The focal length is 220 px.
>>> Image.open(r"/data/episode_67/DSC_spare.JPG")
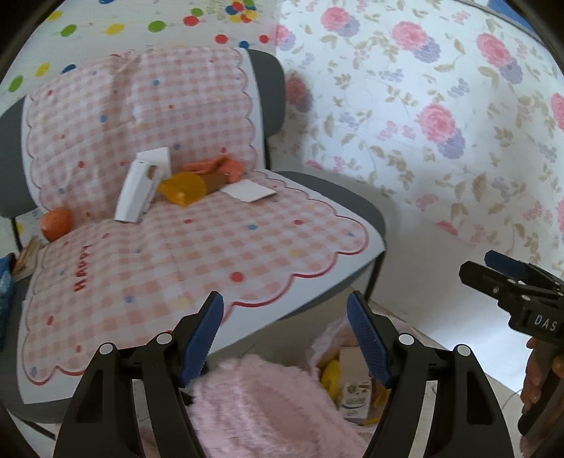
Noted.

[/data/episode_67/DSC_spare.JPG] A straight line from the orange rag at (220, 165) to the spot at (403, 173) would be 494 mm long.
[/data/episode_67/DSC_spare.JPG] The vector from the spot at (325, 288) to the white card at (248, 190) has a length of 271 mm.
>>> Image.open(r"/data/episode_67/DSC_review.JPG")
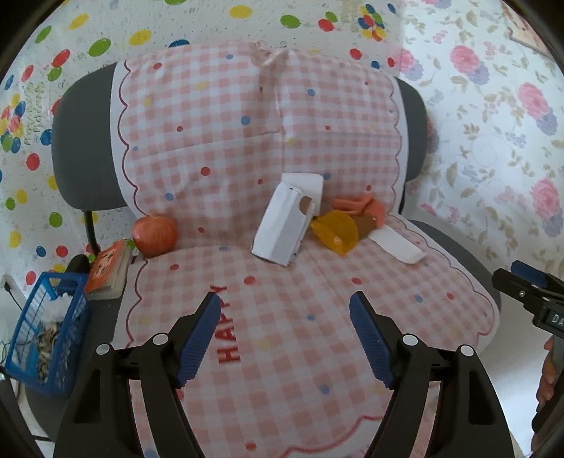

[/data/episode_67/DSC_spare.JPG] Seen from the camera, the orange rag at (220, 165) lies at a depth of 461 mm.
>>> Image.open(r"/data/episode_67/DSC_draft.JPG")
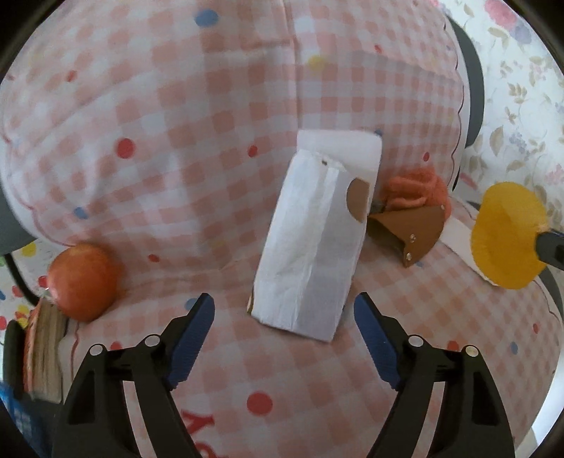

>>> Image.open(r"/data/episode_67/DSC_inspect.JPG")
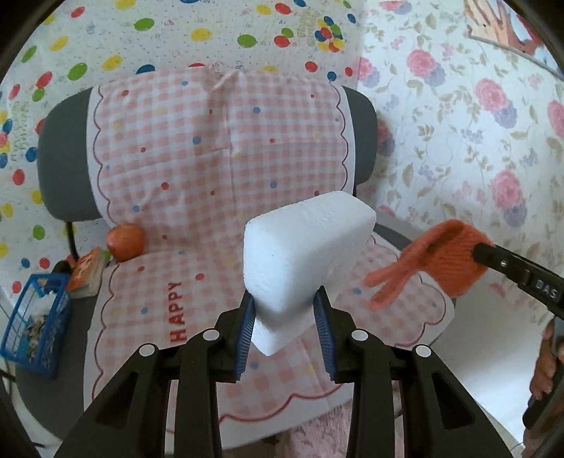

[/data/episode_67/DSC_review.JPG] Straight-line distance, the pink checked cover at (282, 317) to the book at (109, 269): 257 mm.
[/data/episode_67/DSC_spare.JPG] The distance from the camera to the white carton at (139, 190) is 329 mm.
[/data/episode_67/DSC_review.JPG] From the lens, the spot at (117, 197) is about 288 mm away.
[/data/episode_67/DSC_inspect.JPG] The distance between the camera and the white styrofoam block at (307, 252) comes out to 80 mm.
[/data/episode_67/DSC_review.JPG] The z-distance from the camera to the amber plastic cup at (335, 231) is 359 mm.
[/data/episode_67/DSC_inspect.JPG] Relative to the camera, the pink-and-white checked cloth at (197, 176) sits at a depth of 364 mm.
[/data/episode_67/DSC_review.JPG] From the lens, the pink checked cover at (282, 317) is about 231 mm away.
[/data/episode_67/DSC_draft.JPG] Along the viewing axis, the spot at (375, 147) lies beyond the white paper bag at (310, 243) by 22 mm.
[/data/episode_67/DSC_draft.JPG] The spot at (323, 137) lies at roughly 156 mm from the camera.
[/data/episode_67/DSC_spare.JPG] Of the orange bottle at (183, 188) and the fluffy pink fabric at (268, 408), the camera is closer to the fluffy pink fabric.
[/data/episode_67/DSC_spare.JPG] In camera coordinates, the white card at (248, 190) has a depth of 437 mm.
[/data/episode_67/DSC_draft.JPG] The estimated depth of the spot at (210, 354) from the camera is 125 mm.
